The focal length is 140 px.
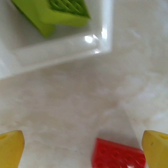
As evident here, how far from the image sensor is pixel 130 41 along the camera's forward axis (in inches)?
7.76

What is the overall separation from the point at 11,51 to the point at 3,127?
10.7cm

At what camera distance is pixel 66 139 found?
0.184 meters

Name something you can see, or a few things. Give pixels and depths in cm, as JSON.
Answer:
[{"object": "loose red lego", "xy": [117, 156], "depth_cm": 16.2}]

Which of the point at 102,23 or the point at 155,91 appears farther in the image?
the point at 155,91

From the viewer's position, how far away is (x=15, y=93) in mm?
187

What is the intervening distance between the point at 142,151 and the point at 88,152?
72 millimetres

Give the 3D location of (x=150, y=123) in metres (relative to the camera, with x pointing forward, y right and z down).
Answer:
(0.189, 0.091, 0.055)

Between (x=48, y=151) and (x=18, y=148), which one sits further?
(x=48, y=151)

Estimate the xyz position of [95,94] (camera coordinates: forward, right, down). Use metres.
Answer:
(0.190, 0.015, 0.014)

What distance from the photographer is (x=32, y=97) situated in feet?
0.615

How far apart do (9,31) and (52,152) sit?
0.159 meters

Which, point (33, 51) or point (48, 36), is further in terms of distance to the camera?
point (48, 36)

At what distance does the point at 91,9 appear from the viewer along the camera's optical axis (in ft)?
0.637

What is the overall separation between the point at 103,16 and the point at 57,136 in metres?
0.156

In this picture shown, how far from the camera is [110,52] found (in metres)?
0.195

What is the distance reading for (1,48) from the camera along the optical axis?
134 millimetres

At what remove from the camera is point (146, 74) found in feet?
0.637
